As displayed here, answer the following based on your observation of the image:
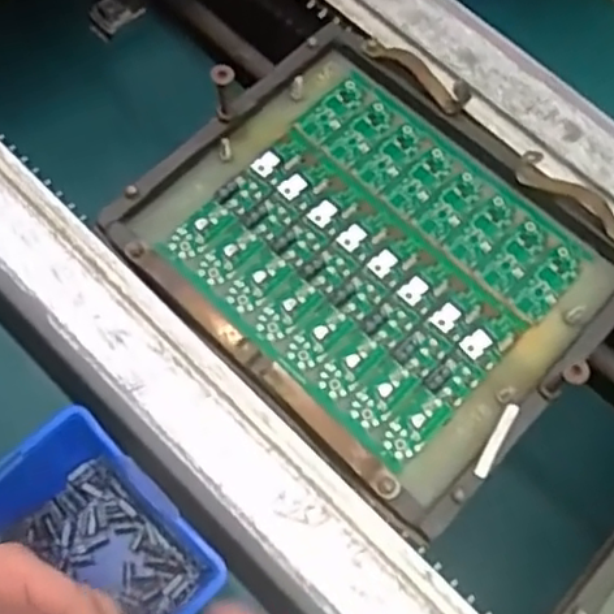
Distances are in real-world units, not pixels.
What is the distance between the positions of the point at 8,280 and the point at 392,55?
227 millimetres

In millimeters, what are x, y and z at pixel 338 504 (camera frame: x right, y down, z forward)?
(14, 86, 359)

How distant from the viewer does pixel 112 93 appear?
0.613m

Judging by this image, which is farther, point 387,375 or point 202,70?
point 202,70

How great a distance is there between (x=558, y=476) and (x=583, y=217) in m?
0.168

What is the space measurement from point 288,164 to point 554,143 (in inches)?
5.55

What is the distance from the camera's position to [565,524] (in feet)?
1.583

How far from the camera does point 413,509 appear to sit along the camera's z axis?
356mm

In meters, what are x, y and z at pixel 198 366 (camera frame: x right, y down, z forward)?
(-0.050, 0.027, 0.377)

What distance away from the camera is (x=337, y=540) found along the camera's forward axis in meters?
0.348

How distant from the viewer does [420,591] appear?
1.126ft

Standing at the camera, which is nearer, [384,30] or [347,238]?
[347,238]

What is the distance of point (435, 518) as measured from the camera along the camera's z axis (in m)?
0.358

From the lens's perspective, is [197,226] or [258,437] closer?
[258,437]

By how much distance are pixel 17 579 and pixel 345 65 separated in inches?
11.96

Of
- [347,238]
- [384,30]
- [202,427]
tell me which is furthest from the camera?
[384,30]

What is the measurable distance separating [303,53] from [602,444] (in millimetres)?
283

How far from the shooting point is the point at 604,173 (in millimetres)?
411

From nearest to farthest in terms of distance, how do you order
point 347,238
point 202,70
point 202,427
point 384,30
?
point 202,427
point 347,238
point 384,30
point 202,70

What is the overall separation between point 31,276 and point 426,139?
0.213m

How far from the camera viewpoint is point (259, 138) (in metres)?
0.430

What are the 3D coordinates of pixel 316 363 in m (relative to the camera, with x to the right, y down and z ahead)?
(0.005, 0.027, 0.386)

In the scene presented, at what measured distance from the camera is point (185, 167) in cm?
41.8
